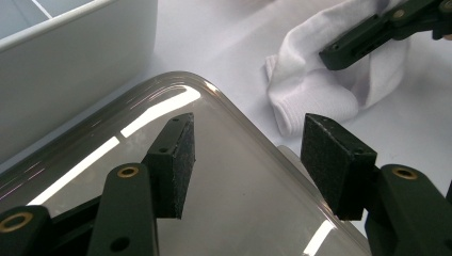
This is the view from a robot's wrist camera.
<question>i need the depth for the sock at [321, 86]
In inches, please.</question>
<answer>7.2 in.</answer>
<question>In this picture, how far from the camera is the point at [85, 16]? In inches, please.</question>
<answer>3.4 in.</answer>
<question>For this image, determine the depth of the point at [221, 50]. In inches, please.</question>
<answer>7.6 in.</answer>
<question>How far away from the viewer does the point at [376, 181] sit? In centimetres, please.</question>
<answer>6.5 cm.</answer>
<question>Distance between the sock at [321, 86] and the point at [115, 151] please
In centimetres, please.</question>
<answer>15.6 cm.</answer>
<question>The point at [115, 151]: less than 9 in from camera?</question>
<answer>Yes.</answer>
